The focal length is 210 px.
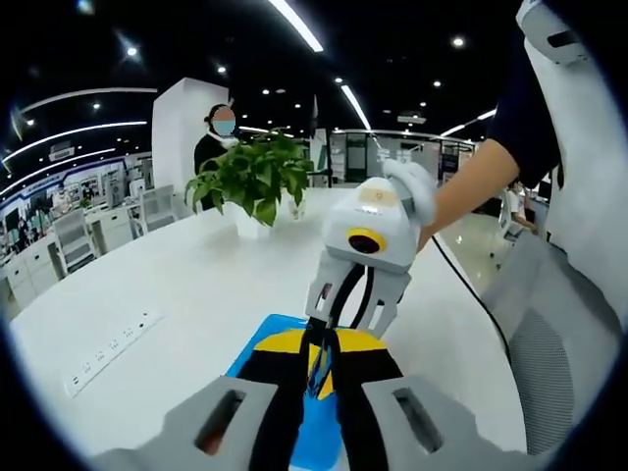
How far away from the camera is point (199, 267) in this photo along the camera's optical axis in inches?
18.20

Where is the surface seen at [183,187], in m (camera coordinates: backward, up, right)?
(-2.538, 0.710, -2.000)

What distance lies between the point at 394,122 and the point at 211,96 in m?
4.833

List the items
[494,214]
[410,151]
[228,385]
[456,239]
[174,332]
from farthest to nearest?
[410,151] → [494,214] → [456,239] → [174,332] → [228,385]

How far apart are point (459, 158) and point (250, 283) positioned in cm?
670.3

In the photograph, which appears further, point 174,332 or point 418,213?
point 174,332

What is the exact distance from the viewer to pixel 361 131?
518.6 centimetres

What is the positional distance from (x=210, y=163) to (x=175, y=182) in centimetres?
271.9

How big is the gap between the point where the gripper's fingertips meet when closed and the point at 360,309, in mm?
63

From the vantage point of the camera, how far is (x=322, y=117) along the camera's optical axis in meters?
4.896

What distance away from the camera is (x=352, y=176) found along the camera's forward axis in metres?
5.671

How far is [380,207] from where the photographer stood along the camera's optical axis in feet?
0.423

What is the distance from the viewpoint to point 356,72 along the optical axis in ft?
9.589

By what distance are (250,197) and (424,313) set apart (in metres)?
0.488

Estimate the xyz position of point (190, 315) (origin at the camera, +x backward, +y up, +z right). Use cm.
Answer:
(-29.6, -14.0, -22.5)

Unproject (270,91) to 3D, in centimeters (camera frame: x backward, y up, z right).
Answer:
(-355.1, 306.7, -102.0)

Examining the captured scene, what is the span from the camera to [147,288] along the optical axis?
1.139 ft

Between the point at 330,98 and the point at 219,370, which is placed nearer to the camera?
the point at 219,370

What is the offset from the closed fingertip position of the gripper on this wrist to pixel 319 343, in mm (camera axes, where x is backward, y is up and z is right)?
(-40, -31, -3)

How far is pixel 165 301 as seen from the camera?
0.320 m

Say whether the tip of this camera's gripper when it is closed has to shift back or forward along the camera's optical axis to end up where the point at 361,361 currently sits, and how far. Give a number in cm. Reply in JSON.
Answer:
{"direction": "back", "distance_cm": 4.3}

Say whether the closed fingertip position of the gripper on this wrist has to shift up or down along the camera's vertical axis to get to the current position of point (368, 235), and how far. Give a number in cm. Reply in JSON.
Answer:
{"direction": "up", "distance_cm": 5.9}

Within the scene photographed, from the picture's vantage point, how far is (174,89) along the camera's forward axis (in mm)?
2075

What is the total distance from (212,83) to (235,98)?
1066mm

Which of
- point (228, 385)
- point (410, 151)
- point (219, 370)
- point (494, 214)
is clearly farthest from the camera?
point (410, 151)

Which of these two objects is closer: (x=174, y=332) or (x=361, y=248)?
(x=361, y=248)

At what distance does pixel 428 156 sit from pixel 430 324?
245.86 inches
